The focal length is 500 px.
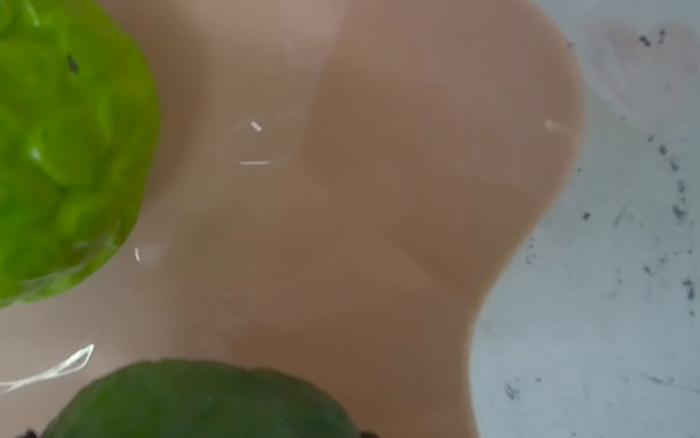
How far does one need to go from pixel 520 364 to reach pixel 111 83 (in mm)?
145

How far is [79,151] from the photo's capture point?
0.082m

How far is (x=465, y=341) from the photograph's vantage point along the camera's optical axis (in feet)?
0.368

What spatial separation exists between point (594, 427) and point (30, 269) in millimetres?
171

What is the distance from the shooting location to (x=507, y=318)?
17.6 centimetres

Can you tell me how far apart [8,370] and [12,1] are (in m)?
0.105

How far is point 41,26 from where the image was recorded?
8.0 centimetres

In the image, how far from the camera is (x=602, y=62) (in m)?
0.181

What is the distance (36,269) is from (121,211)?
0.020 meters

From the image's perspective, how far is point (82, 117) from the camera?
8.3cm

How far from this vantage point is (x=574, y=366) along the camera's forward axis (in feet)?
0.599

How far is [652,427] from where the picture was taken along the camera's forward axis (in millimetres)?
191

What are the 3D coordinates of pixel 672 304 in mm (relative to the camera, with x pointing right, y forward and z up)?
(91, 191, -23)

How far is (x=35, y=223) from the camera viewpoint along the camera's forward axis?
0.257 ft

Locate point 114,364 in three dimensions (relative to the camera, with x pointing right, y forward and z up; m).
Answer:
(-0.069, 0.138, -0.041)

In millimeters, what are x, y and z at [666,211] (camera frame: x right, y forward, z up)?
(90, 189, 4)

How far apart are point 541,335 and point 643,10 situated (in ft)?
0.322
